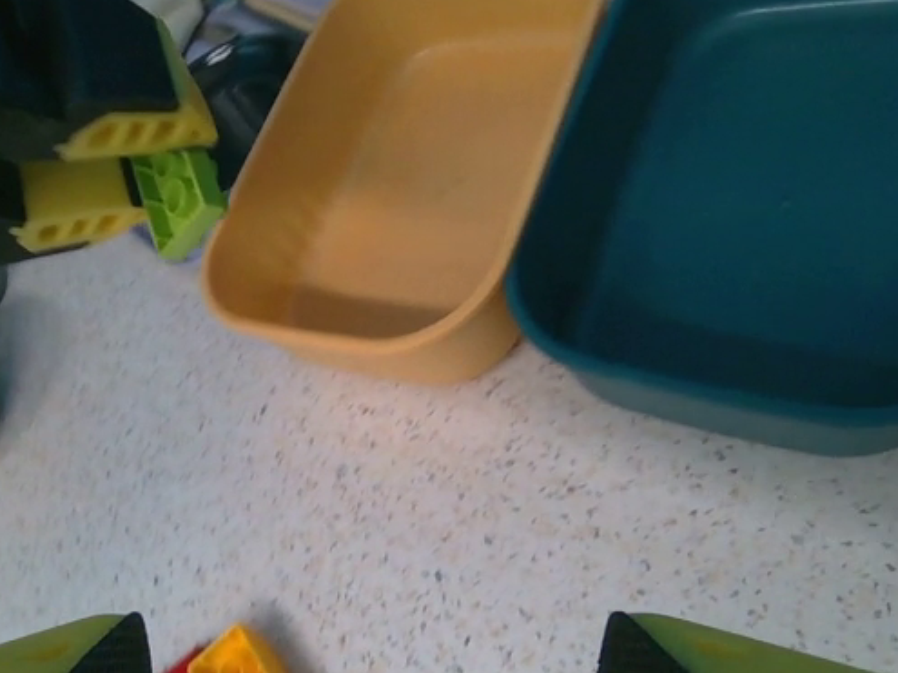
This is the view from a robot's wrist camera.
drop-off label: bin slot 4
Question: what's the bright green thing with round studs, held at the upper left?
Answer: It's a green toy building block.

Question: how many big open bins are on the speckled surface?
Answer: two bins

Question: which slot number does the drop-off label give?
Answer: slot 4

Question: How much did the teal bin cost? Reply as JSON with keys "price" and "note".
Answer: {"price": null, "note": "can't tell the price from a photo"}

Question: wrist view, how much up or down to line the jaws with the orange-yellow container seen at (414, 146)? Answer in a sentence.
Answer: Jog 1.5 centimeters up.

